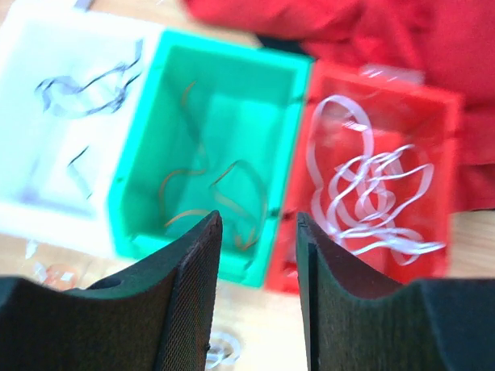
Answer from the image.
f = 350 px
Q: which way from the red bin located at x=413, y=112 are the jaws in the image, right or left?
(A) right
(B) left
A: (B)
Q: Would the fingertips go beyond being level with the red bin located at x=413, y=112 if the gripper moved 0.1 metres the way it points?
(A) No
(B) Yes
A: (A)
